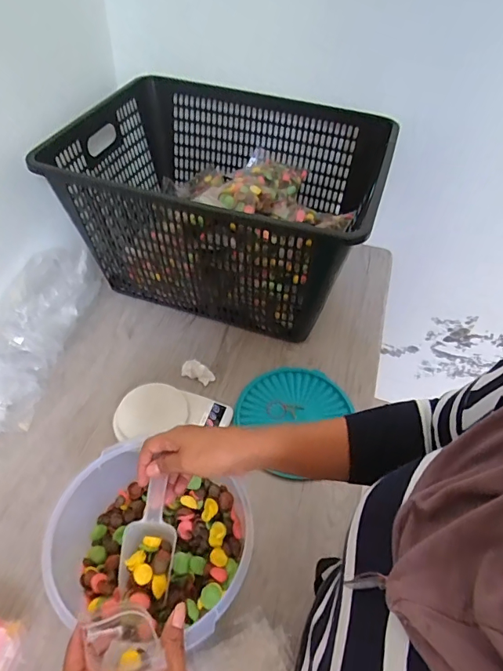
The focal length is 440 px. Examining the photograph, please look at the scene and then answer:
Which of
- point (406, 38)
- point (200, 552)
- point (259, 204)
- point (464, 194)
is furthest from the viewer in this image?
point (464, 194)

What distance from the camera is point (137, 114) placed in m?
0.911

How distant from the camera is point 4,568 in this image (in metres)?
0.586

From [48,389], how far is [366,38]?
727mm

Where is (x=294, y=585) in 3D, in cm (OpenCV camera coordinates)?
(5.9, 33.7, 59.9)

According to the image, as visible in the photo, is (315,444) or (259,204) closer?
(315,444)

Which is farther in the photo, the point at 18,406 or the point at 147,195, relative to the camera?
the point at 18,406

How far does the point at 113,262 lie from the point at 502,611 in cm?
78.3

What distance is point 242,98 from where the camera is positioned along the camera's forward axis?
894 millimetres

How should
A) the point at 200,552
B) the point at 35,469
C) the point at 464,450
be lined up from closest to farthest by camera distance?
the point at 464,450 → the point at 200,552 → the point at 35,469

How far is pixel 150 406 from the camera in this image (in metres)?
0.719

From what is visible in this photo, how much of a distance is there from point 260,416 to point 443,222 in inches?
24.34

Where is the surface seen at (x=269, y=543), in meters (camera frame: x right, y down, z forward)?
(0.026, 0.293, 0.624)

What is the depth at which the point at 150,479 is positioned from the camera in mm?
473

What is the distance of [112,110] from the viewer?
866 millimetres

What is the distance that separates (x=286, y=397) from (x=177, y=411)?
0.192 meters

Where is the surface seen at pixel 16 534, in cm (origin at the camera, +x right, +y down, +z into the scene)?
(-32.7, 27.8, 61.8)

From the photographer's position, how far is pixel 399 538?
0.270 m

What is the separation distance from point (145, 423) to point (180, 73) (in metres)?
0.694

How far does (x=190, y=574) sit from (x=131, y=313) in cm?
53.9

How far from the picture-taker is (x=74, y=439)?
72.0 centimetres

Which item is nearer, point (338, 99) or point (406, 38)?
point (406, 38)

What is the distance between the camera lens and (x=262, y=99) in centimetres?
89.1
